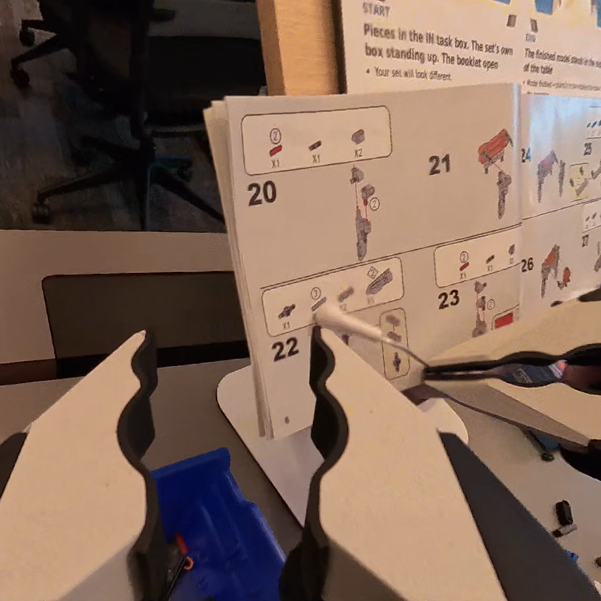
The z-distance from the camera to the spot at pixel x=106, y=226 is 1547 millimeters.
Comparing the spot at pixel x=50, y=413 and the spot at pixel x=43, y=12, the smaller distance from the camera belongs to the spot at pixel x=50, y=413.
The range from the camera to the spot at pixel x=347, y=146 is 192 millimeters.
